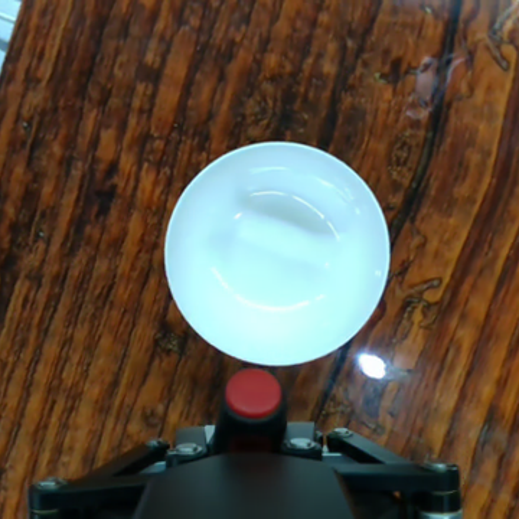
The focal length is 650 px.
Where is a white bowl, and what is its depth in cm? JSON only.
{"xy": [278, 237], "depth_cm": 50.9}
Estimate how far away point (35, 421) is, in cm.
51.6
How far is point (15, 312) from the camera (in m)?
0.512
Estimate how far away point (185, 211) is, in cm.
45.5
